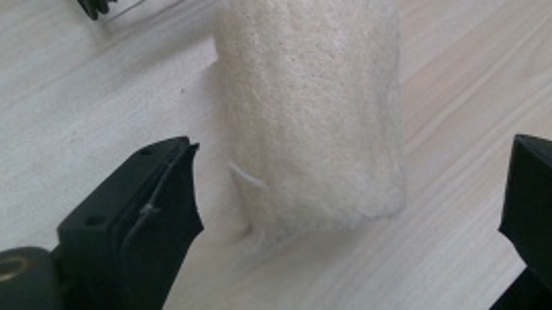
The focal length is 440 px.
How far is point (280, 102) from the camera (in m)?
0.132
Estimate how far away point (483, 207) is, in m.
0.214
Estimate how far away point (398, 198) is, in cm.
14.2
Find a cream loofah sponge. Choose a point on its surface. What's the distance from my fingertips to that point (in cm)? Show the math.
Where the fingertips would meet: at (345, 164), depth ≈ 11.4 cm
Cream loofah sponge: at (306, 37), depth ≈ 13.1 cm
Forward = object depth - fingertip depth = 13.1 - 11.4 = 1.7 cm
Right of the fingertips ≈ -1.0 cm
Down from the fingertips ≈ -3.6 cm
Distance = √(forward² + right² + down²) = √(1.7² + (-1.0)² + (-3.6)²) = 4.1 cm
